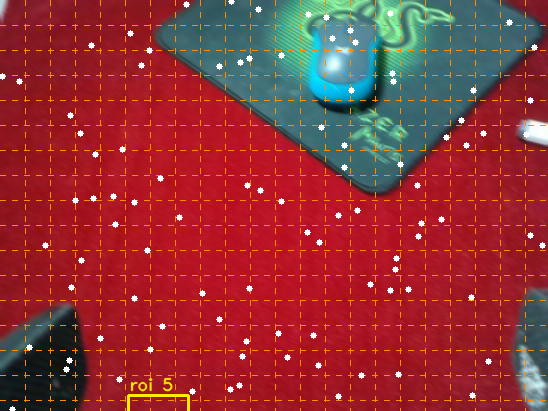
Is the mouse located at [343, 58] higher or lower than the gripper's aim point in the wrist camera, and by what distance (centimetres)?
2.3 cm up relative to the gripper axis.

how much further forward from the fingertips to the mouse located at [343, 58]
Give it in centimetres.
About 32.9 cm.

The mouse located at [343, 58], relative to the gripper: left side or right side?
Pretty sure it's right.

